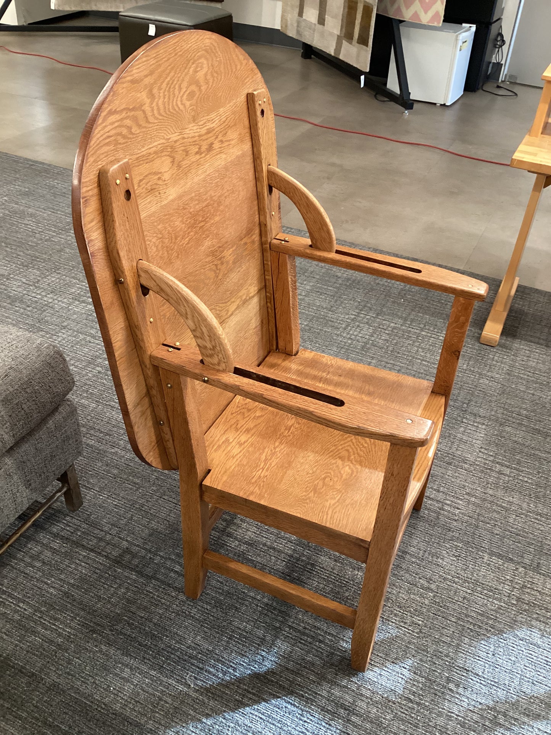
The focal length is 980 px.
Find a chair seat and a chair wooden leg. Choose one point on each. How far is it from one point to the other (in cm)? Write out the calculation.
Chair seat: pixel (313, 455), depth ≈ 200.1 cm
Chair wooden leg: pixel (380, 553), depth ≈ 183.4 cm
Gap in the image plane ≈ 20.5 cm
Depth gap = 200.1 − 183.4 = 16.7 cm
Straight-line distance = √(gap in the image plane² + depth gap²) = √(20.5² + 16.7²) = 26.4 cm
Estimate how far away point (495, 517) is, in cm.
244.2
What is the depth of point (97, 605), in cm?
216.8
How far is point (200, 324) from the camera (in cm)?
174.1
